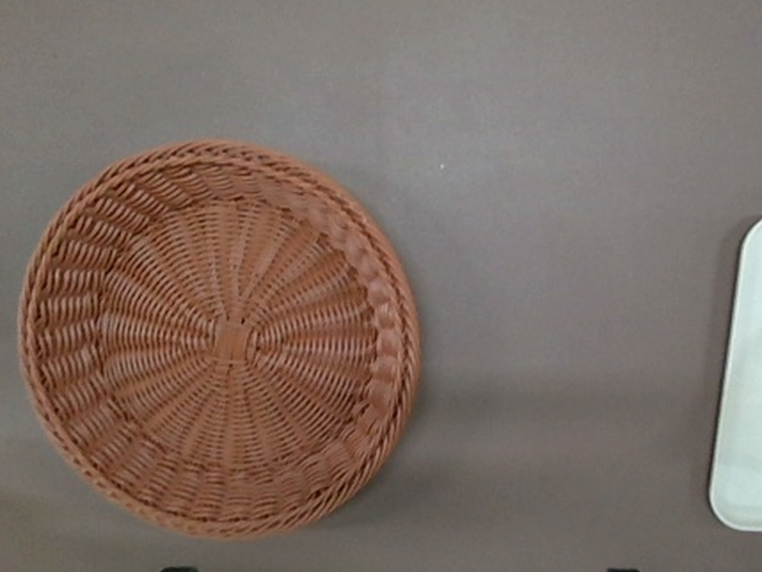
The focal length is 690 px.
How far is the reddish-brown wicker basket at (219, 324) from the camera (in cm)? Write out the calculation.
True size ≈ 29.0 cm
Edges: (20, 340), (418, 340)
Size in the image = 418 - 20 = 398 px
Depth = focal length * true size / size in the image = 690 * 29.0 / 398 = 50.3 cm
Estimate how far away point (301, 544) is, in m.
0.584
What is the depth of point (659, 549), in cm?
59.3
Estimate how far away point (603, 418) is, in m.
0.573
